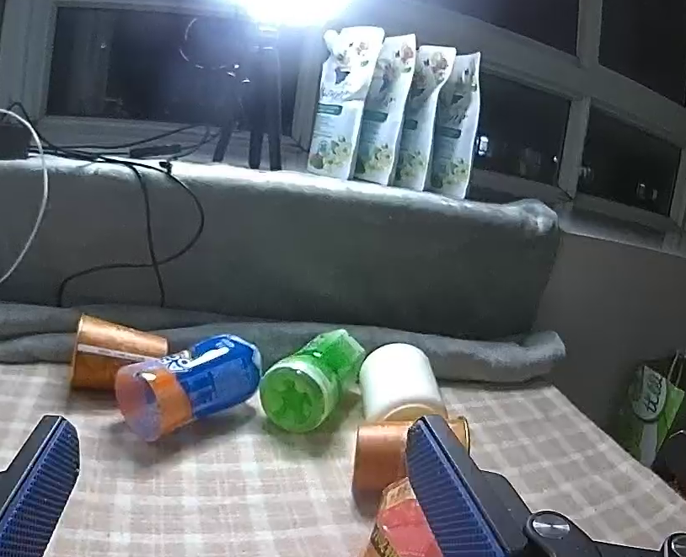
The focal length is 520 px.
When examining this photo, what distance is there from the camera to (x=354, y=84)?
68.8cm

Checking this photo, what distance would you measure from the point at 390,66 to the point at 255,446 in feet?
1.85

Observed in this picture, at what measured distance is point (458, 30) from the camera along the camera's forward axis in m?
1.31

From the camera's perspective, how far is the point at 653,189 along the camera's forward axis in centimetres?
171.7

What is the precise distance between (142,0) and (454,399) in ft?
3.60

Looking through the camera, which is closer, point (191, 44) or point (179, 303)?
point (179, 303)

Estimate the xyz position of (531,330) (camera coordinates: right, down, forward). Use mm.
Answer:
(263, 70, 685)

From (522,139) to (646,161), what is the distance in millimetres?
609

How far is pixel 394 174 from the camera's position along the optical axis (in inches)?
30.30

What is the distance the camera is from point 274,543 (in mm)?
313

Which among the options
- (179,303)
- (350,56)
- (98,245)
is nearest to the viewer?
(98,245)

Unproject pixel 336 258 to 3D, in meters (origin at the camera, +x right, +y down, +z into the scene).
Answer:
(-0.007, -0.022, 0.564)

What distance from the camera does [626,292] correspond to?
72.7 centimetres

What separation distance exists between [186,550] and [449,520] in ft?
0.86

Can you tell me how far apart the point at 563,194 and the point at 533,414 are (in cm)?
120.7

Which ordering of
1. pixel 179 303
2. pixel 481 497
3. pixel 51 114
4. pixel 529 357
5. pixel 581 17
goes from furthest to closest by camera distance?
pixel 581 17
pixel 51 114
pixel 529 357
pixel 179 303
pixel 481 497

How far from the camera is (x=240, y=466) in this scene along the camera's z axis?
0.39m

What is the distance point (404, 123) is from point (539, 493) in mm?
541

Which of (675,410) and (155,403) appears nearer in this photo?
(155,403)

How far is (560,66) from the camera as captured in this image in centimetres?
143.1

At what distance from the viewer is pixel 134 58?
1.12 m

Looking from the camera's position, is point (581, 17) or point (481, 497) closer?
point (481, 497)

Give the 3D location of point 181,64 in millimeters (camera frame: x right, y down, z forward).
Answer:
(-383, -536, 1166)
